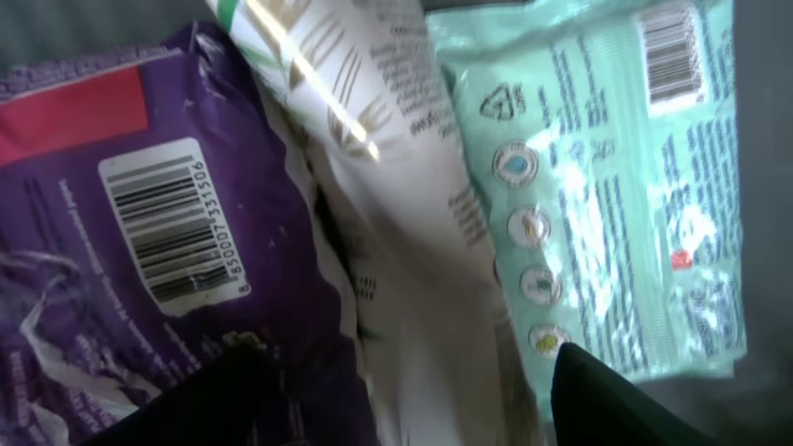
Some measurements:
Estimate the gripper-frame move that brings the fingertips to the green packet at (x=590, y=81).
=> 2.2 inches to the right; 2.3 inches up; 1.9 inches forward
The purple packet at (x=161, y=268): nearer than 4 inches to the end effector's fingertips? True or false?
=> true
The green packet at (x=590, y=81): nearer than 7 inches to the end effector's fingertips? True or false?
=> true
